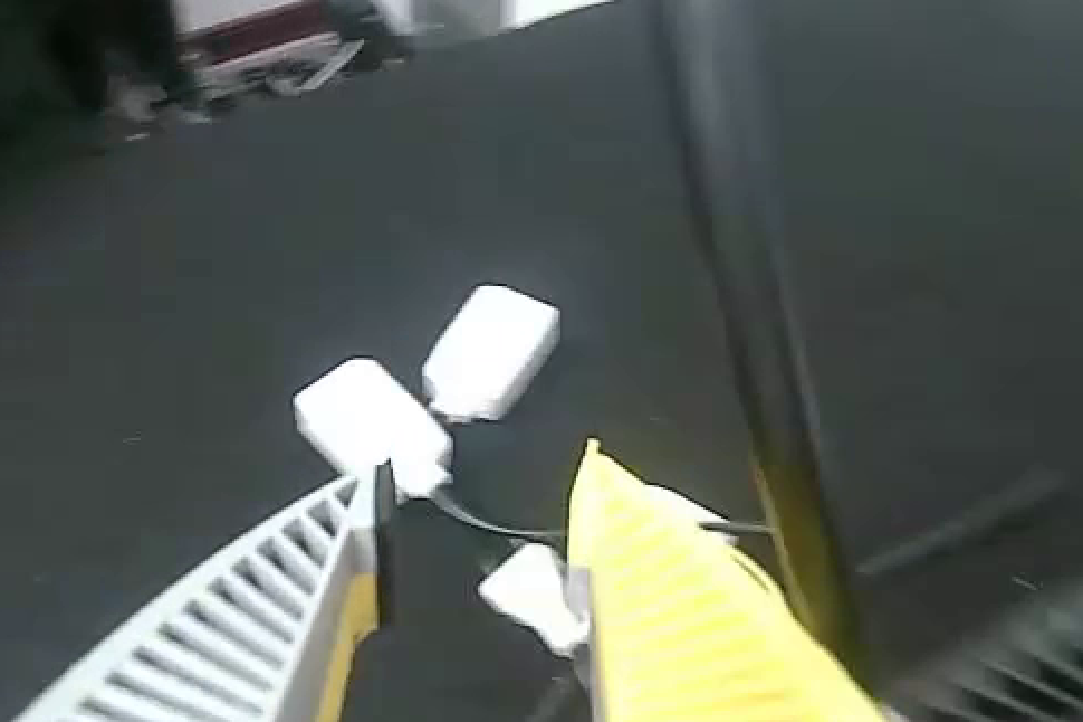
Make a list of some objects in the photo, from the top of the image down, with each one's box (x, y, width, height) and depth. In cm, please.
1. white power plug: [422, 286, 138, 136]; 38.7 cm
2. white power plug: [293, 358, 158, 140]; 36.2 cm
3. white power plug: [478, 543, 112, 114]; 32.0 cm

